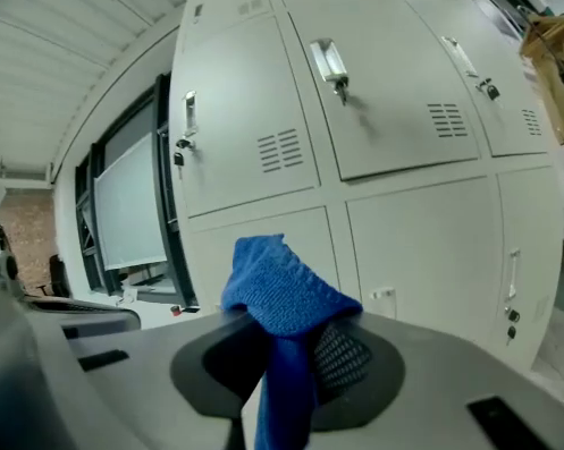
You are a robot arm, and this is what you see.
> What distance is point x=295, y=126 from the camera at?
250 mm.
> Say the depth of point x=156, y=99.
1236 mm.
> If you measured from the camera, how much farther would point x=177, y=242 be than point x=255, y=92?
1082 mm.
> depth from camera for point x=351, y=88
217 mm.
> What depth does the camera see point x=244, y=215 at?
285 mm.
> Are the camera and point x=263, y=144 separated by more than 660 mm?
No.
> Compute the norm of the vector from point x=244, y=215 to point x=351, y=88.
273 mm.
